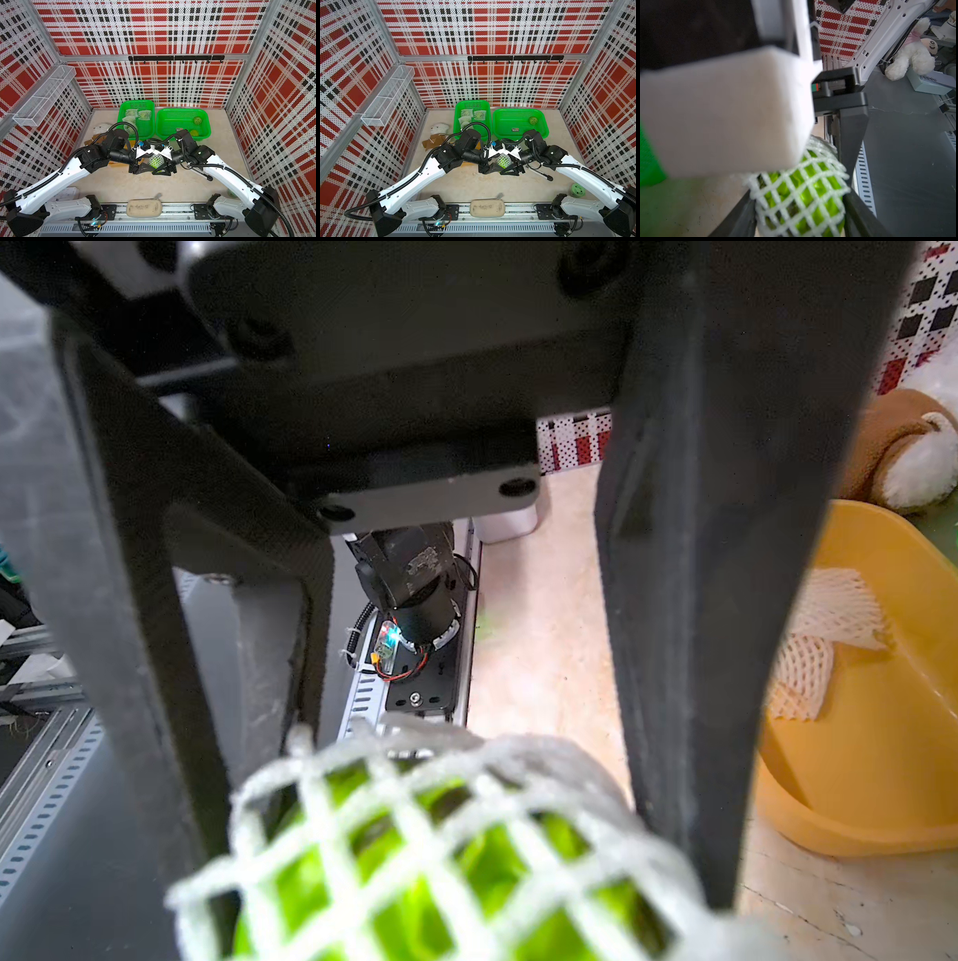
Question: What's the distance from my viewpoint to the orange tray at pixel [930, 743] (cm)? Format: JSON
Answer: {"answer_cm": 30.3}

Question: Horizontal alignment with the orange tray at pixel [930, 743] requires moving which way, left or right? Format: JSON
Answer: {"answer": "right"}

